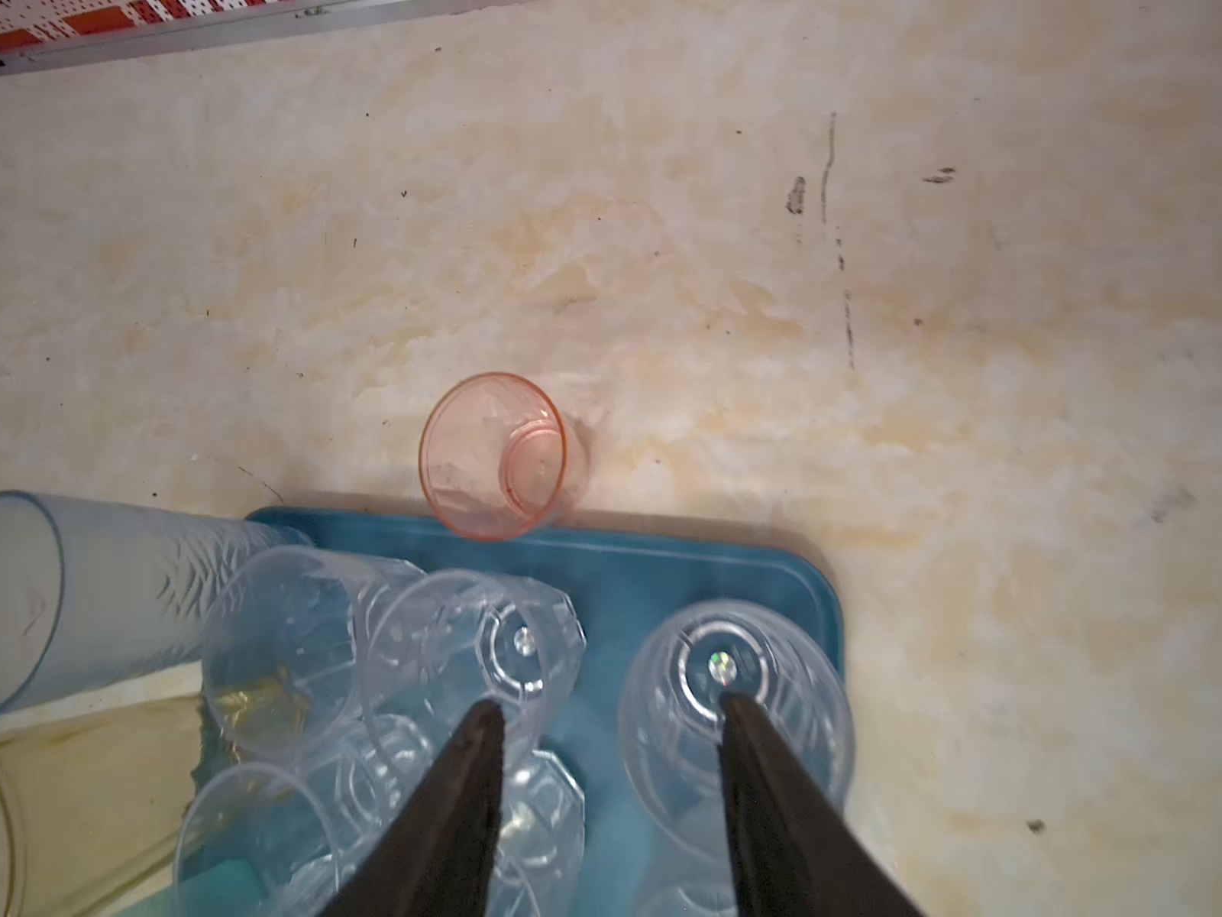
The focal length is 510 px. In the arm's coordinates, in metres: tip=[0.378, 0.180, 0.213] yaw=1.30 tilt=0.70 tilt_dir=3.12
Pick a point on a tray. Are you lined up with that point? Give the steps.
Tray: pixel (628, 578)
Going straight down, the gripper lands at: (679, 631)
Gap right in the picture ≈ -0.029 m
Gap up in the picture ≈ 0.026 m
Picture right, in the arm's axes = (cos(yaw), sin(yaw)) = (cos(1.30), sin(1.30)) = (0.267, 0.964)
Picture up, in the arm's axes = (-sin(yaw), cos(yaw)) = (-0.964, 0.267)
Move = gap right * picture right + gap up * picture up = -0.029 * (0.267, 0.964) + 0.026 * (-0.964, 0.267) = (-0.033, -0.021) m
Target = tip + move = (0.378, 0.180) + (-0.033, -0.021) = (0.345, 0.159) m
Distance to move = sqrt((-0.033)^2 + (-0.021)^2) = 0.039 m
Lined up (within 0.02 m)? 0.039 >= 0.02, so no
